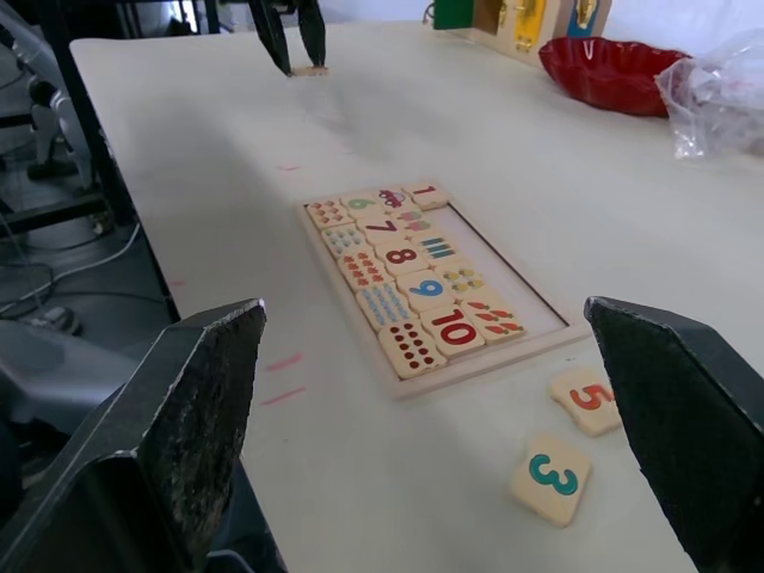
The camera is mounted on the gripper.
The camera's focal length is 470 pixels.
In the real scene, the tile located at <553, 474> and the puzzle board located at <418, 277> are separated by 0.142 m, point to point.
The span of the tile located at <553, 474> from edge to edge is 0.027 m.
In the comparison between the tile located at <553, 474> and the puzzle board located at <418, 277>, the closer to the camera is the tile.
